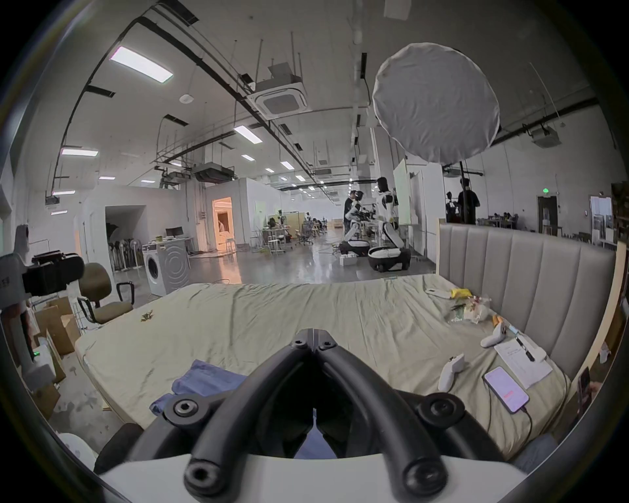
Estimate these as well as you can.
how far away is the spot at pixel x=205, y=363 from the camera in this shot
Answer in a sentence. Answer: Measured from the camera, the spot at pixel x=205, y=363 is 18.5 inches away.
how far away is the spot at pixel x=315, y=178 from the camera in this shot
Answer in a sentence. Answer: Measured from the camera, the spot at pixel x=315, y=178 is 314.6 inches away.
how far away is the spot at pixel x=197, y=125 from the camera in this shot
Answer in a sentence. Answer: Measured from the camera, the spot at pixel x=197, y=125 is 199.1 inches away.
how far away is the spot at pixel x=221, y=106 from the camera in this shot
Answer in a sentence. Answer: Measured from the camera, the spot at pixel x=221, y=106 is 173.8 inches away.
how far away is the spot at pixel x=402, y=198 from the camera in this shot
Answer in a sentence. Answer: Measured from the camera, the spot at pixel x=402, y=198 is 152.0 inches away.
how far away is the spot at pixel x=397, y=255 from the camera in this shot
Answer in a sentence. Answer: Measured from the camera, the spot at pixel x=397, y=255 is 110.9 inches away.
